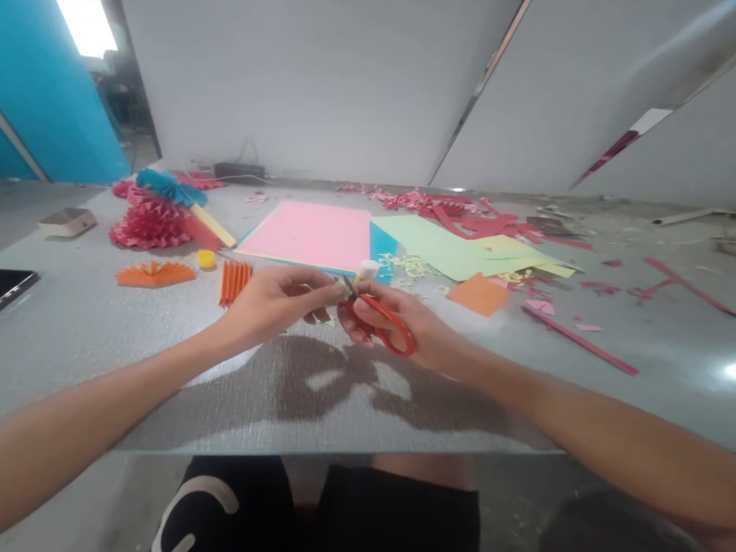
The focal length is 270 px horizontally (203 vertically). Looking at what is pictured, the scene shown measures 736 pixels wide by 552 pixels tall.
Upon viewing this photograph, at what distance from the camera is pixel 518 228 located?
0.78 meters

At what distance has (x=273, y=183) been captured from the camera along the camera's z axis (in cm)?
77.2

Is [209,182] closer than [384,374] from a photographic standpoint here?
No

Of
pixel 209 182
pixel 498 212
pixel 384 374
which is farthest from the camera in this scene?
pixel 498 212

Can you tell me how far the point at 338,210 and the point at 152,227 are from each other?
1.367 ft

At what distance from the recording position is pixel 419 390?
0.29 m

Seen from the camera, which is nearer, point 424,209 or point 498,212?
point 424,209

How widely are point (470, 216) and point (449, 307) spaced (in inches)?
18.25

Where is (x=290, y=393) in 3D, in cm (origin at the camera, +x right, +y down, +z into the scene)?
(-7.4, 15.2, 24.9)

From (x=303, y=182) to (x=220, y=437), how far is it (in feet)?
2.77

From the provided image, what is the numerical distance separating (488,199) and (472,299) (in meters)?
0.66

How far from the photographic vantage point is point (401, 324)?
228mm

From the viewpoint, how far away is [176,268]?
0.35 m

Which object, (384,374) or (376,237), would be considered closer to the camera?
(384,374)

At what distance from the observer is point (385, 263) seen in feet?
1.61

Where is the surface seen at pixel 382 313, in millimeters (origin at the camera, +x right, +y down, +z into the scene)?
(10, 41, 230)

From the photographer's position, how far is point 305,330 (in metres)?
0.32

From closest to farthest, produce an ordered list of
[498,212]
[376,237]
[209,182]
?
[376,237] < [209,182] < [498,212]

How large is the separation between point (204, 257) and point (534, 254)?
60.7cm

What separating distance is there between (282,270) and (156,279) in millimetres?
234

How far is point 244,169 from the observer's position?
0.71m

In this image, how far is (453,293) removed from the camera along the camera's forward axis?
461mm

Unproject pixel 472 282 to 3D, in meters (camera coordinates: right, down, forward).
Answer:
(0.163, 0.016, 0.500)
